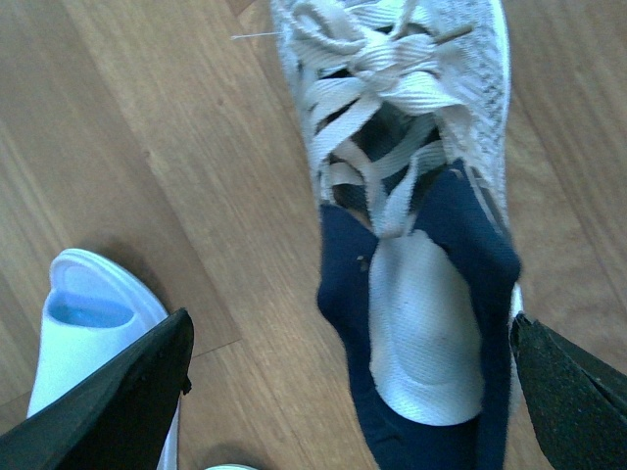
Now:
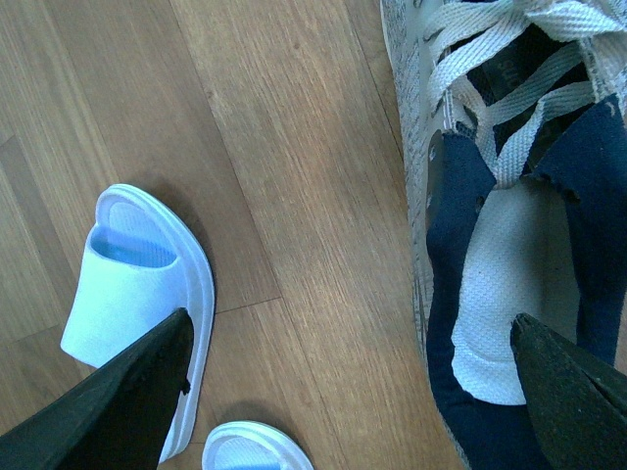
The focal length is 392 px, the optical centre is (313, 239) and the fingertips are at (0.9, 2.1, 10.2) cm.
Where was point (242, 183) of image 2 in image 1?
[189, 234]
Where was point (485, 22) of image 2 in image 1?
[349, 96]
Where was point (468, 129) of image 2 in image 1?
[357, 186]
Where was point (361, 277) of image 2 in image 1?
[311, 312]
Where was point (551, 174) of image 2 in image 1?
[425, 230]
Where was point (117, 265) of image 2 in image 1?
[75, 329]
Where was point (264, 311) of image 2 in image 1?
[227, 354]
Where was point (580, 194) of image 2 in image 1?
[452, 247]
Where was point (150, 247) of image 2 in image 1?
[109, 306]
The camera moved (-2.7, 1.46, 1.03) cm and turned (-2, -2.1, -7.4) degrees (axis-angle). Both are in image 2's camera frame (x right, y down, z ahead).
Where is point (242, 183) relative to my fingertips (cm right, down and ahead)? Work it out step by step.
Same point in image 1: (189, 234)
Lens distortion: small
Corrected for the turn = (189, 234) rotated by (2, 2.1, 7.4) degrees = (207, 206)
Disparity in x = 207 − 242 = -35 px
Pixels from centre = 207 − 313 = -106 px
Depth = (focal length × move right − pixels from centre × move ahead) / disparity = (392 × (-2.7) − (-106) × 1.03) / (-35) = (-1058.4 − (-109.18)) / (-35) = -949.22 / (-35) = 27.1 cm
Right of the camera = (x − centre x) × depth / focal length = (242 − 313) × 27.1 / 392 = -4.9 cm
Down from the camera = (y − centre y) × depth / focal length = (183 − 239) × 27.1 / 392 = -3.9 cm
From the fingertips = (right, down, depth) − fingertips = (-4.9, -3.9, 27.1) − (0.9, 2.1, 10.2) = (-5.8, -6.0, 16.9) cm
Would closing now pinch that exact spot? no
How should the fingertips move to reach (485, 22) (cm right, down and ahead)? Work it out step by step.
Same point in image 1: (349, 96)
Lens distortion: small
Corrected for the turn = (349, 96) rotated by (2, 2.1, 7.4) degrees = (383, 86)
Disparity in x = 383 − 485 = -102 px
Pixels from centre = 383 − 313 = 70 px
Depth = (focal length × move right − pixels from centre × move ahead) / disparity = (392 × (-2.7) − 70 × 1.03) / (-102) = (-1058.4 − 72.1) / (-102) = -1130.5 / (-102) = 11.1 cm
Right of the camera = (x − centre x) × depth / focal length = (485 − 313) × 11.1 / 392 = 4.9 cm
Down from the camera = (y − centre y) × depth / focal length = (22 − 239) × 11.1 / 392 = -6.1 cm
From the fingertips = (right, down, depth) − fingertips = (4.9, -6.1, 11.1) − (0.9, 2.1, 10.2) = (4.0, -8.2, 0.9) cm
Would closing now pinch that exact spot? no
